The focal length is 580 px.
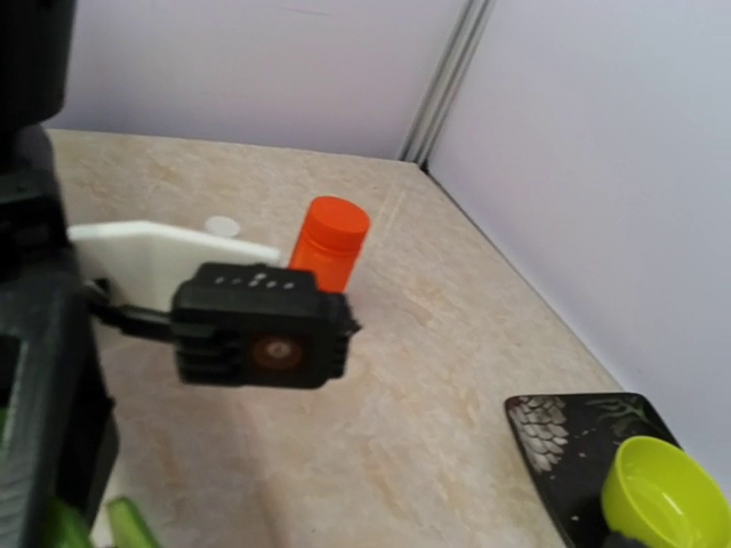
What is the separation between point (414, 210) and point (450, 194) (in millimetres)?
150

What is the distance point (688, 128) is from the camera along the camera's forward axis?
0.553 metres

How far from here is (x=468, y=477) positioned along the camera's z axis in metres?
0.424

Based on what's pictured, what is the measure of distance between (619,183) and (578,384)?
23.6 cm

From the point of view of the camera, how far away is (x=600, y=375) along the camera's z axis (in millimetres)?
598

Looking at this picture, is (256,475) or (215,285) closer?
(215,285)

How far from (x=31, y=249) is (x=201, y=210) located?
460 millimetres

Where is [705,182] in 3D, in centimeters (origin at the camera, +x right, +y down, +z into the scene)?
(35.3, -9.4, 54.0)

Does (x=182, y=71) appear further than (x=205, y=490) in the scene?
Yes

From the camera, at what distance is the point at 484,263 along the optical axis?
71.0cm

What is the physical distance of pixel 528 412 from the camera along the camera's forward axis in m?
0.476

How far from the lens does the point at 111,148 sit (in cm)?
62.9

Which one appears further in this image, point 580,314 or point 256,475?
point 580,314

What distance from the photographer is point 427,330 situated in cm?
55.8

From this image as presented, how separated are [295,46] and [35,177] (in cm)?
66.4

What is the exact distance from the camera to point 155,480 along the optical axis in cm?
33.6

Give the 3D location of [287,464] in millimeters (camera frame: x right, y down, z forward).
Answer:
(-49, 128, 381)

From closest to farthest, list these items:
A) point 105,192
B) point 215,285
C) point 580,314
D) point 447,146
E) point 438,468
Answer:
point 215,285
point 438,468
point 105,192
point 580,314
point 447,146

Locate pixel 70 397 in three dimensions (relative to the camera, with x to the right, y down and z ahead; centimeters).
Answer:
(-6.7, 2.9, 12.6)

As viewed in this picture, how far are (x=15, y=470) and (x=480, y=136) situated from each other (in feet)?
2.624

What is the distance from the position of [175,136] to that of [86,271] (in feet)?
2.063

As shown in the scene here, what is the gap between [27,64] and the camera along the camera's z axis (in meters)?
0.170

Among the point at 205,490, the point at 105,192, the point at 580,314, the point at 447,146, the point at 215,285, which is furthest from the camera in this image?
the point at 447,146
